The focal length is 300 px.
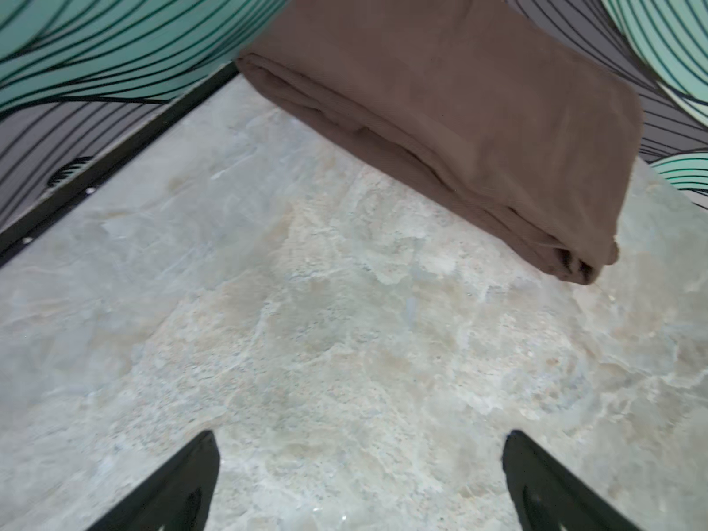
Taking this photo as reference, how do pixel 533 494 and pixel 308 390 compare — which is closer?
pixel 533 494

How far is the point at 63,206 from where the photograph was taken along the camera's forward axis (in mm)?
236

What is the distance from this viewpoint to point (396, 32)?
0.277 meters

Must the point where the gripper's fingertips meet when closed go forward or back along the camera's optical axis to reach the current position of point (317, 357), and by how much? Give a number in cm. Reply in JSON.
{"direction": "forward", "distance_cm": 10.8}

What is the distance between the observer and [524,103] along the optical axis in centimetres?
29.0

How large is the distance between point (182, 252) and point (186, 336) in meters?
0.052

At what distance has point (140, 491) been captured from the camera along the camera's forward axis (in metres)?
0.067

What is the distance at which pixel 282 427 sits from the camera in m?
0.183

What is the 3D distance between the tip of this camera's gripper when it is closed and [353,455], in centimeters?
11.4

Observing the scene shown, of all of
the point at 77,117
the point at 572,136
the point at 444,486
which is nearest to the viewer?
the point at 444,486

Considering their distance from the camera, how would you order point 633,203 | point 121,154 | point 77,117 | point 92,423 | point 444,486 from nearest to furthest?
point 92,423 → point 444,486 → point 77,117 → point 121,154 → point 633,203

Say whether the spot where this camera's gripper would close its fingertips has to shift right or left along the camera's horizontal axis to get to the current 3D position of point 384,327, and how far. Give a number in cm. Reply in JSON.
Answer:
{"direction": "right", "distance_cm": 2.2}

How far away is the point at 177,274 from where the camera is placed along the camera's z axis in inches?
7.63

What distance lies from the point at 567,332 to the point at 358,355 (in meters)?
0.198

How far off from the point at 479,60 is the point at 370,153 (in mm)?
151

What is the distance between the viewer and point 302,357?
198 millimetres

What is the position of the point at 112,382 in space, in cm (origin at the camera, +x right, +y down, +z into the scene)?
(-13.5, 6.2, 16.9)

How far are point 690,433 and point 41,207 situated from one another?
581 millimetres

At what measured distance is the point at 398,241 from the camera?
247 millimetres

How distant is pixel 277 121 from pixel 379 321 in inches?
6.87

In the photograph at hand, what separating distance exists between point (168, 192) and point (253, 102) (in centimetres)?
9.9

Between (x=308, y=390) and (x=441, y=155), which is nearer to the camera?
(x=308, y=390)

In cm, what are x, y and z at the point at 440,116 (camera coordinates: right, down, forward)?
(7.5, -12.1, 26.1)

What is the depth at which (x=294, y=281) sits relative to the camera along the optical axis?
21.2cm

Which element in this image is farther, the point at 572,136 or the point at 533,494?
the point at 572,136

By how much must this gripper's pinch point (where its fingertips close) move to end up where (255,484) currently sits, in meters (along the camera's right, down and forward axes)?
(-0.058, 0.065, 0.078)

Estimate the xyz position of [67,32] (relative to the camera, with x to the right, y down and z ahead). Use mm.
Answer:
(-175, -133, 190)
